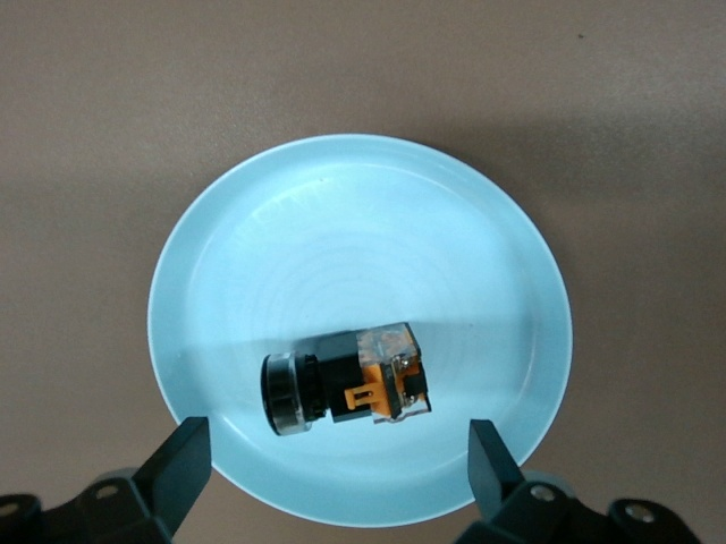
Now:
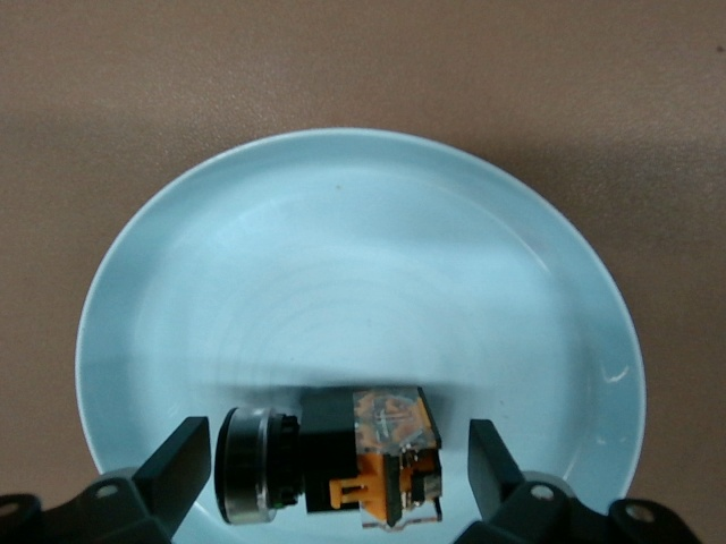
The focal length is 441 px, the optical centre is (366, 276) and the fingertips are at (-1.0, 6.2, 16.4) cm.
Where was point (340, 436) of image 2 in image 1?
[347, 358]
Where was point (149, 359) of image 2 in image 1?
[200, 332]
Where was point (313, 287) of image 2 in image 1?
[315, 257]
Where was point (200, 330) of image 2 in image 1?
[235, 304]
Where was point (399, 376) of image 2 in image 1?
[390, 316]
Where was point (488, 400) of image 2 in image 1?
[459, 324]
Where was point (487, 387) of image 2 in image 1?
[457, 314]
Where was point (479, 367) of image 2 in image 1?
[449, 301]
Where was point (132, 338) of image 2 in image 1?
[186, 318]
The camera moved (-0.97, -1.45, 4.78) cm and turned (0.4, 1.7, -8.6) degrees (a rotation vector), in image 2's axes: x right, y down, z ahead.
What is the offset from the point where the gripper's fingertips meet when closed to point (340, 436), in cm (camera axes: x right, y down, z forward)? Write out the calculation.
Same point in image 1: (347, 358)
Lens distortion: small
Without the rotation = (347, 358) rotated by (-0.4, -1.7, 8.6) degrees = (322, 357)
Disparity in y = 357 − 436 = -79 px
Pixels from centre = 357 − 276 = 81 px
Depth = (focal length × move down − pixels from centre × move ahead) / disparity = (441 × (-1.45) − 81 × 4.78) / (-79) = (-639.45 − 387.18) / (-79) = -1026.63 / (-79) = 13.0 cm
Right of the camera = (x − centre x) × depth / focal length = (340 − 366) × 13.0 / 441 = -0.8 cm
Down from the camera = (y − centre y) × depth / focal length = (436 − 276) × 13.0 / 441 = 4.7 cm
From the fingertips = (right, down, depth) − fingertips = (-0.8, 4.7, 13.0) − (-1.0, 6.2, 16.4) = (0.2, -1.5, -3.4) cm
Would the fingertips close on that exact spot? maybe
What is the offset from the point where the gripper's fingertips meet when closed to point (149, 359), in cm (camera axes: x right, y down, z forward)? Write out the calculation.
Same point in image 1: (200, 332)
Lens distortion: small
Without the rotation = (200, 332) rotated by (-0.4, -1.7, 8.6) degrees = (178, 309)
Disparity in y = 309 − 359 = -50 px
Pixels from centre = 309 − 276 = 33 px
Depth = (focal length × move down − pixels from centre × move ahead) / disparity = (441 × (-1.45) − 33 × 4.78) / (-50) = (-639.45 − 157.74) / (-50) = -797.19 / (-50) = 15.9 cm
Right of the camera = (x − centre x) × depth / focal length = (149 − 366) × 15.9 / 441 = -7.8 cm
Down from the camera = (y − centre y) × depth / focal length = (359 − 276) × 15.9 / 441 = 3.0 cm
From the fingertips = (right, down, depth) − fingertips = (-7.8, 3.0, 15.9) − (-1.0, 6.2, 16.4) = (-6.8, -3.2, -0.5) cm
Would the fingertips close on that exact spot? no
